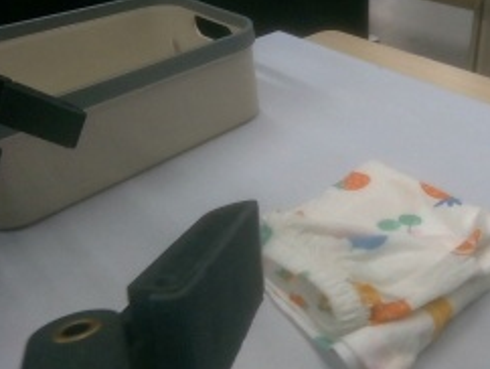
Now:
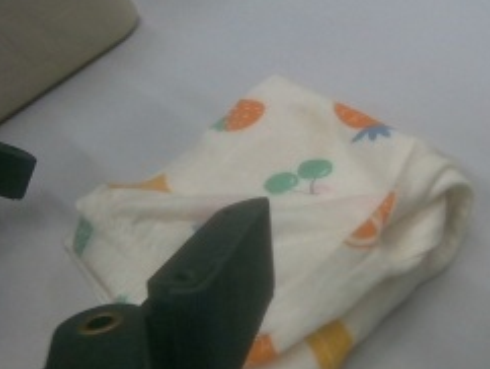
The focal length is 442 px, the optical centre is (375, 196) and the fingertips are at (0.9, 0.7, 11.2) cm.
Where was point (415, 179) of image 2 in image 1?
out of view
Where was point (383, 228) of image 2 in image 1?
[476, 246]
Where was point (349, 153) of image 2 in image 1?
[432, 213]
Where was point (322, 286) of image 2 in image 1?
[438, 275]
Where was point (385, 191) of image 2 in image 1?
[466, 232]
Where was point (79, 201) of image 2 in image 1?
[265, 215]
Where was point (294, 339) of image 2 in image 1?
[422, 303]
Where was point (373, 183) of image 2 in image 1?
[452, 230]
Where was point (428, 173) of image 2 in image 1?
out of view
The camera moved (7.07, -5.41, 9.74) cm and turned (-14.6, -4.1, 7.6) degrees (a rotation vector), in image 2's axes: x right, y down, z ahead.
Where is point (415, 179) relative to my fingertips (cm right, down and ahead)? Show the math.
In image 1: out of view, so can't triangulate
Depth ~ 15.9 cm
Right of the camera = (x - centre x) * depth / focal length = (415 - 375) * 15.9 / 442 = 1.4 cm
Down from the camera = (y - centre y) * depth / focal length = (179 - 196) * 15.9 / 442 = -0.6 cm
Offset = (right, down, depth) - fingertips = (1.4, -0.6, 15.9) - (0.9, 0.7, 11.2) = (0.5, -1.3, 4.7) cm
Is that point where the fingertips would close? no
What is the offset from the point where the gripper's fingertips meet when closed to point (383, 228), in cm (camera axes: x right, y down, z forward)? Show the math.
In image 1: (476, 246)
Lens distortion: small
Corrected for the turn = (476, 246) rotated by (14.6, 4.1, -7.6) degrees = (509, 116)
Disparity in x = 509 - 383 = 126 px
Pixels from centre = 509 - 375 = 134 px
Depth = (focal length * move right - pixels from centre * move ahead) / disparity = (442 * 7.07 - 134 * 9.74) / 126 = (3124.94 - 1305.16) / 126 = 1819.78 / 126 = 14.4 cm
Right of the camera = (x - centre x) * depth / focal length = (383 - 375) * 14.4 / 442 = 0.3 cm
Down from the camera = (y - centre y) * depth / focal length = (228 - 196) * 14.4 / 442 = 1.0 cm
Offset = (right, down, depth) - fingertips = (0.3, 1.0, 14.4) - (0.9, 0.7, 11.2) = (-0.6, 0.3, 3.2) cm
Is that point where the fingertips would close? no
